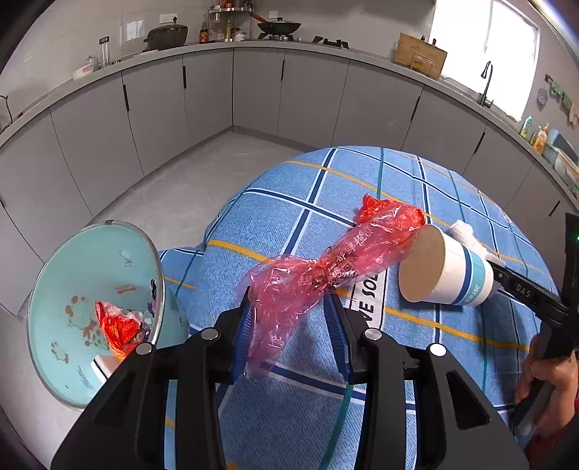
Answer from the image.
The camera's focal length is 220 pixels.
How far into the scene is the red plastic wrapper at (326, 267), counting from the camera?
11.8 centimeters.
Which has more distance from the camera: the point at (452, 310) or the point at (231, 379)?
The point at (452, 310).
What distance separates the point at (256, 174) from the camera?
131.8 centimeters.
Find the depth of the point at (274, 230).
20.5 centimeters.
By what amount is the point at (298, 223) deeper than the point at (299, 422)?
11.1 centimeters.
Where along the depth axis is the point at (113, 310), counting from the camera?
24.6 centimeters.
